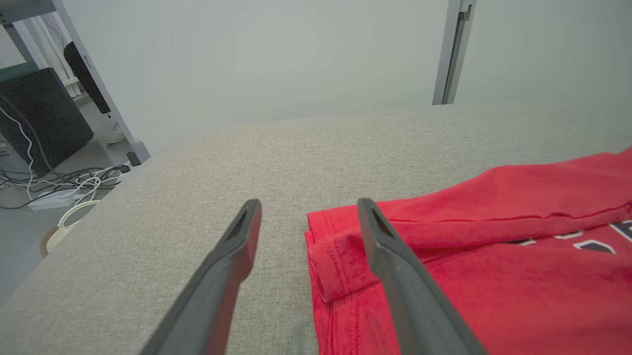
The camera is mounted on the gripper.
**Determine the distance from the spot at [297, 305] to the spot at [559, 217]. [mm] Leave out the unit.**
203

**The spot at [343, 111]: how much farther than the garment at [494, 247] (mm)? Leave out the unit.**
560

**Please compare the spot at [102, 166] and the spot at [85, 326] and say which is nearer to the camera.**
spot at [85, 326]

